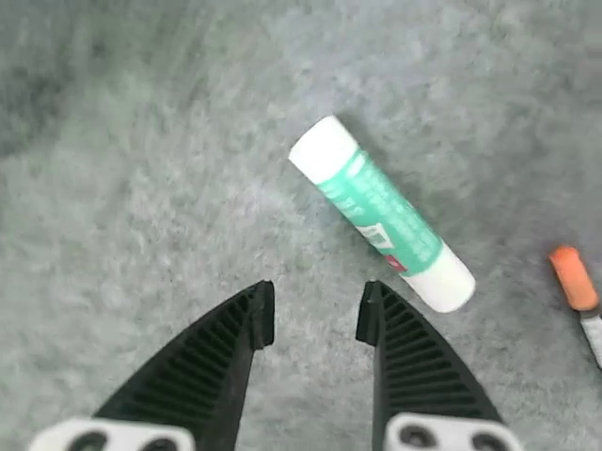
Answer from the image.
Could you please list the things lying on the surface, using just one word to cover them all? Stationery
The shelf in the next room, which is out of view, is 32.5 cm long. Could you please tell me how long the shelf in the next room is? 32.5 cm long
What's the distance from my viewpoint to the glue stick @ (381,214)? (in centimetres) 14.5 centimeters
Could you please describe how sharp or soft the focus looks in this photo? The photo looks slightly soft and lacks fine detail.
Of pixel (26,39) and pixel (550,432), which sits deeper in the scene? pixel (550,432)
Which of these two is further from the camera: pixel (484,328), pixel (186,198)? pixel (484,328)
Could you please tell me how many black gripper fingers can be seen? There are two black gripper fingers.
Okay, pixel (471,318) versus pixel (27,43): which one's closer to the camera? pixel (27,43)
